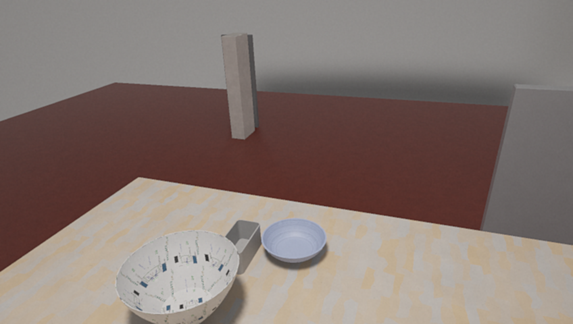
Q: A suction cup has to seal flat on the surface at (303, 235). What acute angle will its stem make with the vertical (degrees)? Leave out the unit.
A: 37
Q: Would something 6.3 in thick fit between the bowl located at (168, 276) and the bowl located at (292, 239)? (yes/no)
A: No.
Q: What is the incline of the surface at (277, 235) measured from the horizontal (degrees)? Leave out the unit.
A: 45
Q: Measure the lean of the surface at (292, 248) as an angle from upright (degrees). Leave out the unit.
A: 90
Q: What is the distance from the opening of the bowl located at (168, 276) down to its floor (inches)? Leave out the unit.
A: 3.3
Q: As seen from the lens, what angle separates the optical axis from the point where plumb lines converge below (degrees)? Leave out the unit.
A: 64
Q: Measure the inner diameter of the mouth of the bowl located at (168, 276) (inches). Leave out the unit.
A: 7.1
